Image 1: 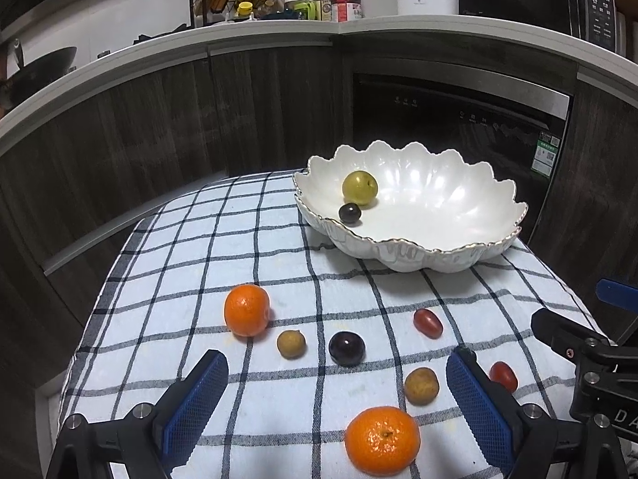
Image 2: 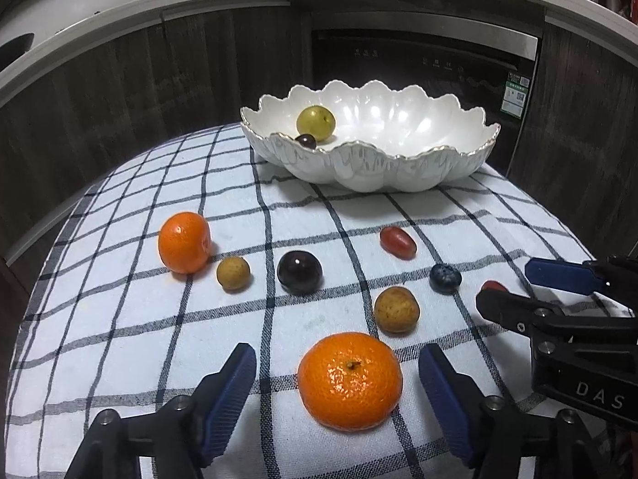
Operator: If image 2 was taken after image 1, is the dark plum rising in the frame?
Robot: Yes.
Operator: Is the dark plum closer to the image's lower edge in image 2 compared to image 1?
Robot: No.
